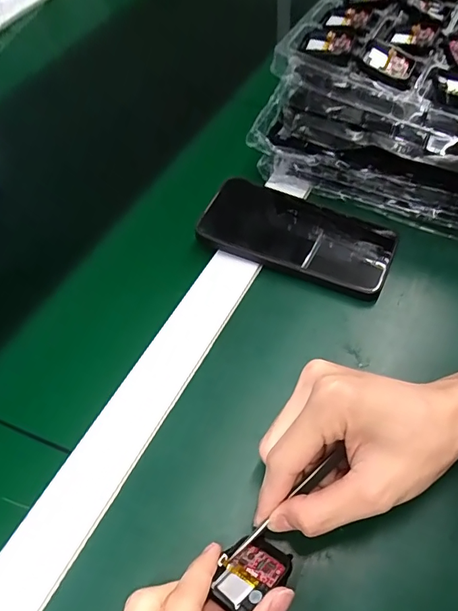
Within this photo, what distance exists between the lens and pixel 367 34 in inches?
15.89

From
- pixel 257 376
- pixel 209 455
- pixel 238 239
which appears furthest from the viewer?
pixel 238 239

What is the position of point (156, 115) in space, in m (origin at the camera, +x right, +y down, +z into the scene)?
(-0.091, -0.247, 0.706)

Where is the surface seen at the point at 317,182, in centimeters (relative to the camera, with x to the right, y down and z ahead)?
(8.3, -10.4, 42.4)

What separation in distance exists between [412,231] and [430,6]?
0.19 metres

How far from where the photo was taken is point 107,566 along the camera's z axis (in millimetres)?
245

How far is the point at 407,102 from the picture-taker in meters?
0.36

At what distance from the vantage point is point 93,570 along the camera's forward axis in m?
0.24

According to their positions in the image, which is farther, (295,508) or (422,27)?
(422,27)

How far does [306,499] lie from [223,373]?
0.12 meters

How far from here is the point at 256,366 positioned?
0.32 metres

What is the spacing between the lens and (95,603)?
0.23m

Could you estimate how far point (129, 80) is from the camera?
68.6 cm

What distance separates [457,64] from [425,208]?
10.5 centimetres

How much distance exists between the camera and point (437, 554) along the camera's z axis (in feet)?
0.74

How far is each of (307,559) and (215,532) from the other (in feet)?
0.19

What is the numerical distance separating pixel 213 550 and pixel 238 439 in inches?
3.02

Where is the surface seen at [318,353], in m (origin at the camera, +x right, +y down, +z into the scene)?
(0.069, 0.039, 0.327)

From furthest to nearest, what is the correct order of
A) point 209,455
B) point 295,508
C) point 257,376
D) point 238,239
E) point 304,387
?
point 238,239 → point 257,376 → point 209,455 → point 304,387 → point 295,508

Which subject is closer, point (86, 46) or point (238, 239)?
point (238, 239)

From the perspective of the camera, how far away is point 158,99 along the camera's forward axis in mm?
691

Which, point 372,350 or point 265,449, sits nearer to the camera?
point 265,449

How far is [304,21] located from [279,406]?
320 millimetres
